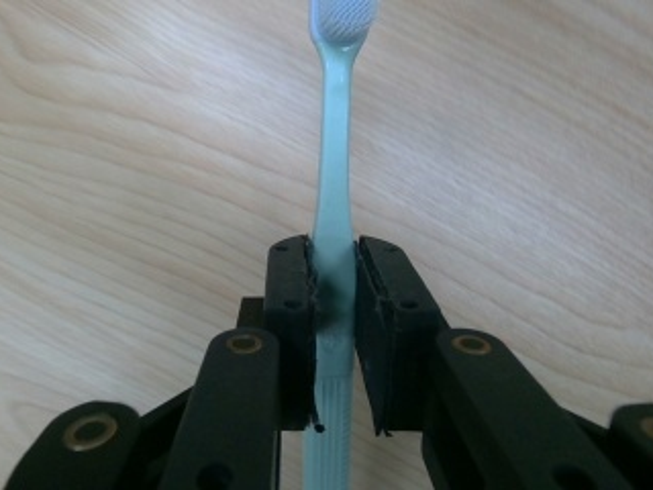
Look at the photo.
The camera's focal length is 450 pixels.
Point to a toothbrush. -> (335, 205)
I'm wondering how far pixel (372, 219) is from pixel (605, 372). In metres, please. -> 0.086
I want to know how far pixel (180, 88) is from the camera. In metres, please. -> 0.150
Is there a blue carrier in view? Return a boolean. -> False
